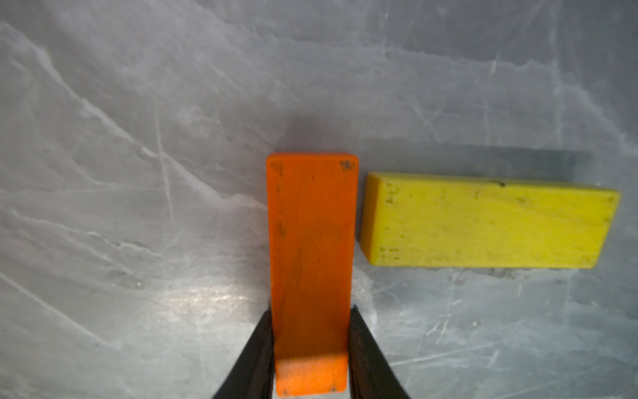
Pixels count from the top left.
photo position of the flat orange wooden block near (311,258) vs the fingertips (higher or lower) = higher
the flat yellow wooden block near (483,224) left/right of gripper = right
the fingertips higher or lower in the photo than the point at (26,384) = higher
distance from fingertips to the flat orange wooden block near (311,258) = 0.04 m
